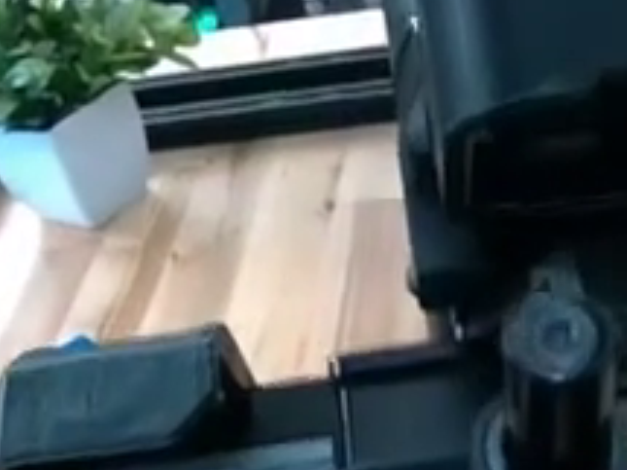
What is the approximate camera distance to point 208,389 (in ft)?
0.45

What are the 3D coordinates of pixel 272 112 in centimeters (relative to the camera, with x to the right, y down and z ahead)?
(-2.2, -7.5, 61.8)

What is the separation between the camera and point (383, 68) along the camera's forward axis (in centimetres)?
63.0

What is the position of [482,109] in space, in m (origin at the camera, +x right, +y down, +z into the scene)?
(0.018, -0.013, 0.101)

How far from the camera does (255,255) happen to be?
0.52 m

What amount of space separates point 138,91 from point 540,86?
0.59 metres

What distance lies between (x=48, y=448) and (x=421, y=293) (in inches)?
2.18

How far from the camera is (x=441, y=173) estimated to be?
0.12m

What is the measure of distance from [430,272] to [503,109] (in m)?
0.04

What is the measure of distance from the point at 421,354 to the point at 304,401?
0.061 feet

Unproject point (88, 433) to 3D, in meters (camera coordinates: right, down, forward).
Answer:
(-0.031, 0.028, 0.135)

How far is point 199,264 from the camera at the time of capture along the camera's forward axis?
0.52 metres

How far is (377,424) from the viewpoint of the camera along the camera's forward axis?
0.13 meters

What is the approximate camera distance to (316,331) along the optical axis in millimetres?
451

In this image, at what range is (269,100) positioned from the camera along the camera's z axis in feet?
2.06

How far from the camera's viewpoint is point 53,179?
557mm

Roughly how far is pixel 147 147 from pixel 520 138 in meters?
0.55
